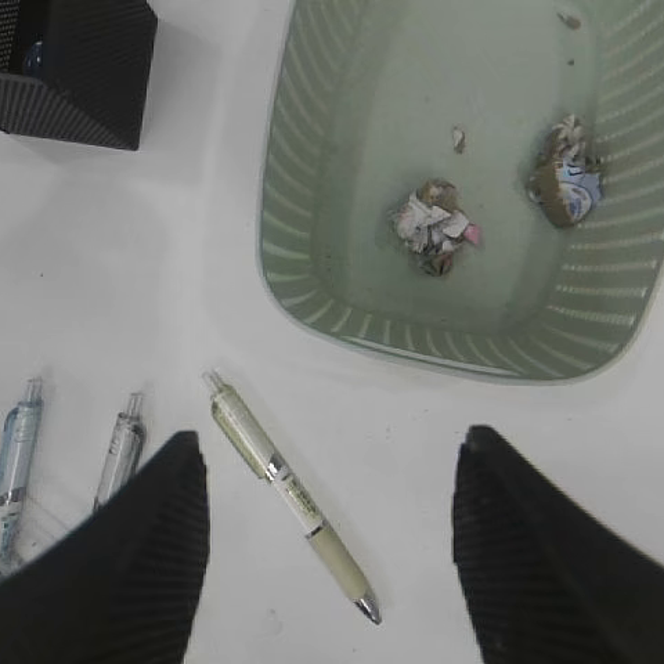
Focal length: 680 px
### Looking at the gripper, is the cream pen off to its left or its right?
left

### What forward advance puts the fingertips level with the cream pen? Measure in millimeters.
about 166 mm

